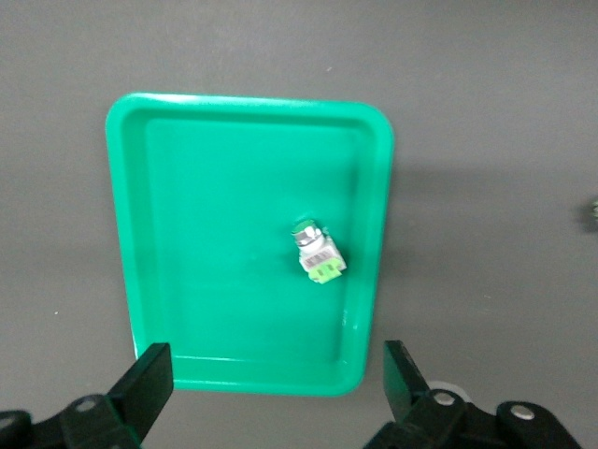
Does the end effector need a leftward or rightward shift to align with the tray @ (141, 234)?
left
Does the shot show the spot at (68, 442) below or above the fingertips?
below
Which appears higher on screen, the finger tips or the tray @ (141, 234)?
the tray @ (141, 234)
